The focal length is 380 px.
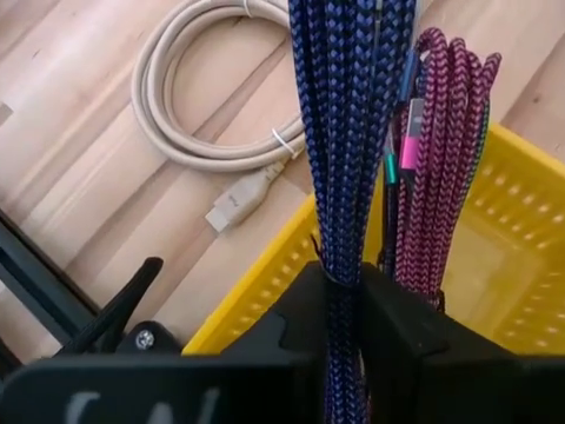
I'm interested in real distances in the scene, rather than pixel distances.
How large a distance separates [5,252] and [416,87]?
0.253m

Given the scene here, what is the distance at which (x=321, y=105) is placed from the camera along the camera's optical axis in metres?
0.083

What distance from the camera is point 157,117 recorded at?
0.788 ft

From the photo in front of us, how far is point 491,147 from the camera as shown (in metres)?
0.154

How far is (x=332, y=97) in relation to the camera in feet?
0.261

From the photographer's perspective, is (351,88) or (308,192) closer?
(351,88)

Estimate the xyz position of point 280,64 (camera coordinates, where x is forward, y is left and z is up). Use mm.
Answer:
(254, 1, 98)

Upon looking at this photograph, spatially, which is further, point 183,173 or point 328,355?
point 183,173

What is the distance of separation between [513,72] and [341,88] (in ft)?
0.671

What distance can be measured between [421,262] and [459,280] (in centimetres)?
8.8

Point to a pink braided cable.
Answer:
(439, 153)

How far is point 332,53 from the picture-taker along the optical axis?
0.077 metres

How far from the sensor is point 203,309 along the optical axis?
225 millimetres

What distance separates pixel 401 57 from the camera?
77 millimetres

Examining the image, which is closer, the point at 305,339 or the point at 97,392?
the point at 97,392

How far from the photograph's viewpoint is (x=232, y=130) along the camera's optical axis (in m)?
0.249

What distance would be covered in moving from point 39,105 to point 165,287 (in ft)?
0.552

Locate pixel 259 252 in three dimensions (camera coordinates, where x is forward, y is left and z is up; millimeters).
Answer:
(227, 13, -24)
